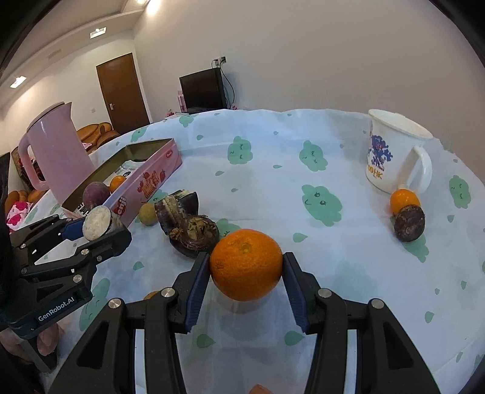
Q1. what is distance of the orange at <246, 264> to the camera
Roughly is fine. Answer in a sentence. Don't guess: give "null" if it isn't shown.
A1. The image puts the orange at <246, 264> at a depth of 10 cm.

